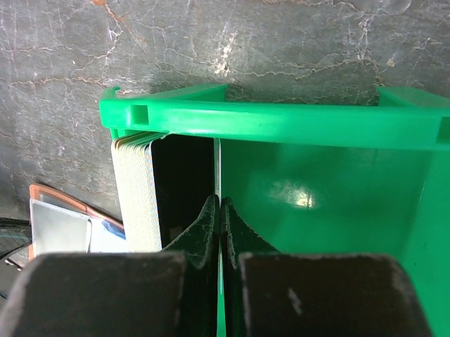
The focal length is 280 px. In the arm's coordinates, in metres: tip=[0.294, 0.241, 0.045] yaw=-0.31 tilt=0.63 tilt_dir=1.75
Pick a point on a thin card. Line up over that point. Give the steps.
Thin card: pixel (217, 164)
Going straight down, the gripper lands at: (235, 182)
Offset right in the picture ~ -0.010 m
Offset up in the picture ~ 0.012 m
Picture right, in the arm's axes = (cos(yaw), sin(yaw)) = (cos(-0.31), sin(-0.31)) = (0.952, -0.305)
Picture up, in the arm's axes = (-sin(yaw), cos(yaw)) = (0.305, 0.952)
Move = offset right * picture right + offset up * picture up = -0.010 * (0.952, -0.305) + 0.012 * (0.305, 0.952) = (-0.006, 0.014) m
Goal = tip + move = (0.294, 0.241) + (-0.006, 0.014) = (0.288, 0.255) m
Length of the move = sqrt((-0.006)**2 + 0.014**2) = 0.015 m
Lined up before the move (within 0.02 m)? 0.015 < 0.02, so yes
